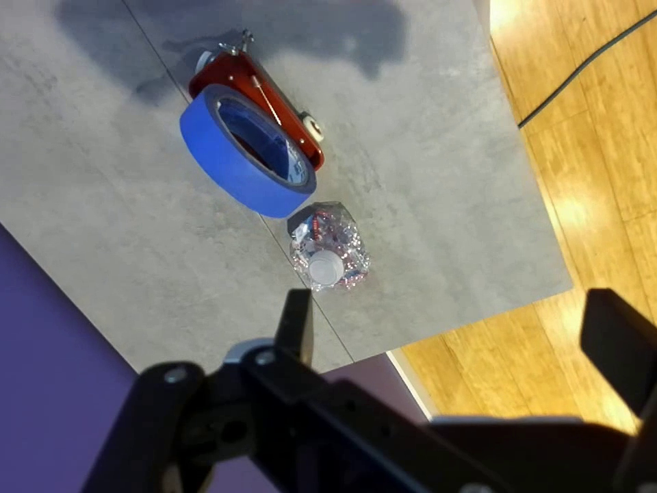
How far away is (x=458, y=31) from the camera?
0.352 metres

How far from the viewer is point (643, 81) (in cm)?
104.8

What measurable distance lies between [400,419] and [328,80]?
332 millimetres

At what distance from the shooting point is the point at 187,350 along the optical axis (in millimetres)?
526

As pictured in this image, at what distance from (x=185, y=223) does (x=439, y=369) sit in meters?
1.210

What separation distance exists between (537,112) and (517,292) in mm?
801

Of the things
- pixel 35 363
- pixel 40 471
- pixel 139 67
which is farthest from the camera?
pixel 35 363

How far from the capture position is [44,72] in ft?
1.314

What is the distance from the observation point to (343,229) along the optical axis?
0.408 meters

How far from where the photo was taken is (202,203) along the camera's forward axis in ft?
1.444

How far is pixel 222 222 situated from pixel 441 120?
20.5 cm

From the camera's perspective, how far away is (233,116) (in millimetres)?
357

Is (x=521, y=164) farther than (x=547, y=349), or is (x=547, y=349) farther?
(x=547, y=349)

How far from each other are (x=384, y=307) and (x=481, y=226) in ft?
0.392

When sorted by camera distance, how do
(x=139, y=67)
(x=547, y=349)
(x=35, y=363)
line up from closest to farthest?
(x=139, y=67) → (x=35, y=363) → (x=547, y=349)

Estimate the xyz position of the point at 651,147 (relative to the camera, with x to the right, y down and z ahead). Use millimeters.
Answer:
(738, -226, 1112)

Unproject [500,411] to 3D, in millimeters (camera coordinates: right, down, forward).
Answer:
(541, 520, 1551)

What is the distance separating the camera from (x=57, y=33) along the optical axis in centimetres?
38.7

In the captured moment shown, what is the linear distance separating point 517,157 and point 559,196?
2.984 feet

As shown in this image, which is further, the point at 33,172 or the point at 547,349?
the point at 547,349

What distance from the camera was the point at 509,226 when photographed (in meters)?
0.417

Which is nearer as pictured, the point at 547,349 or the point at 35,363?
the point at 35,363

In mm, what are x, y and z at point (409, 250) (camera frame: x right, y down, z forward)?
(72, 3, 440)
